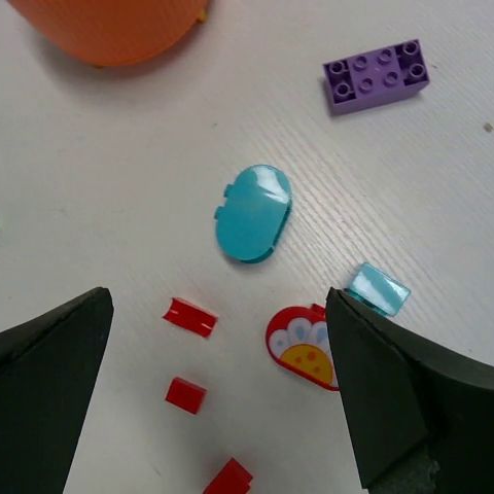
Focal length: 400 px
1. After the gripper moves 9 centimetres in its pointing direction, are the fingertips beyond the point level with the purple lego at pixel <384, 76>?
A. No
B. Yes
A. No
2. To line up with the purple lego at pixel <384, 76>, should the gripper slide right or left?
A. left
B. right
B. right
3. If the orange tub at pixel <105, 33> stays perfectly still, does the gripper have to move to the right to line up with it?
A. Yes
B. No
B. No
